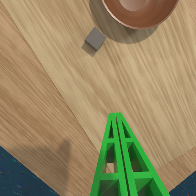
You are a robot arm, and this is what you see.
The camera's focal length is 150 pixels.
What distance is the cube at (95, 39) from the camera at, in centimeters? Roughly is fine. Number only. 26
Okay, pixel (138, 125) versus pixel (165, 0): which one's closer to the camera? pixel (165, 0)
Could you estimate how far pixel (65, 80) is from the camera, in centimeters? Roughly is fine. Number only. 30
Is pixel (54, 37) more distant from the camera than 10 centimeters? yes
Which lies at the greater depth: pixel (22, 82) or pixel (176, 176)? pixel (176, 176)
quick q: pixel (156, 133) under 16 centimeters from the cam? no
